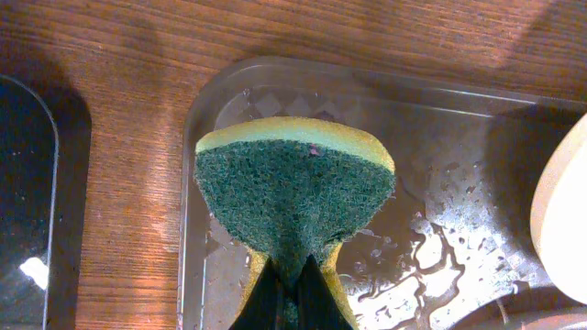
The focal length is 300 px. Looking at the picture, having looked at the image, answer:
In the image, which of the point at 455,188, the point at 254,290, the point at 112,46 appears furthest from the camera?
the point at 455,188

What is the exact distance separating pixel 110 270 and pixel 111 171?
0.227 feet

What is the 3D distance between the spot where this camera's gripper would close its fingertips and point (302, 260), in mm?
16

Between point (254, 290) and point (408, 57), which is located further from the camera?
point (408, 57)

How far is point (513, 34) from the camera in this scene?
18.2 centimetres

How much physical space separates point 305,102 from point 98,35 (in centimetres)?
12.0

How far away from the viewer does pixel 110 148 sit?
17.6 centimetres

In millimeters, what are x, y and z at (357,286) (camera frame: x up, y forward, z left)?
(-88, 216, -46)

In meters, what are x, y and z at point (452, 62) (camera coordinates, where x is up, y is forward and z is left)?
(0.064, 0.183, -0.098)

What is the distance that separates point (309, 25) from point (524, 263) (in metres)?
0.236

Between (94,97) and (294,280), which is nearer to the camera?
(294,280)

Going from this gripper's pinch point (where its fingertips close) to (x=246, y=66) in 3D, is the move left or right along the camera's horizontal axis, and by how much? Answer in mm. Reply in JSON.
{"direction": "left", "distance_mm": 25}

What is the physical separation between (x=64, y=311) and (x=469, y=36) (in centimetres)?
29.6

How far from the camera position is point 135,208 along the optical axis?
18.7cm

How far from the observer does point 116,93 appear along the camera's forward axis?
0.169m

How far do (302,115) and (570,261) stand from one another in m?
0.230

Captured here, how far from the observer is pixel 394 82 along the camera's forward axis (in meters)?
0.178

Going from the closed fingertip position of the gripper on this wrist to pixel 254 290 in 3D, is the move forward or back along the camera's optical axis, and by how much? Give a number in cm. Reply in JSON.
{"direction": "back", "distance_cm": 2.5}

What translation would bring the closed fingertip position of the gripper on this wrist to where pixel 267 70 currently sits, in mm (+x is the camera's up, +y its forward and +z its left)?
(86, 66, 14)

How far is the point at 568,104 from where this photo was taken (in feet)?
0.623

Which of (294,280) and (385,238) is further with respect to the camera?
(385,238)

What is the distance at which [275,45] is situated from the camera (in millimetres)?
171

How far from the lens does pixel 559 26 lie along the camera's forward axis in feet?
0.604

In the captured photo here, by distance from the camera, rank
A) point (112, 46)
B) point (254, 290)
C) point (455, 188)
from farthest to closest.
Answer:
point (455, 188)
point (112, 46)
point (254, 290)

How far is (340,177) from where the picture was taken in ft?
0.260

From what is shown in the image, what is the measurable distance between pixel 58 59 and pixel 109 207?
89 mm

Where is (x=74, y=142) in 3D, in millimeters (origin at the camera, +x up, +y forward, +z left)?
(12, 150, 112)
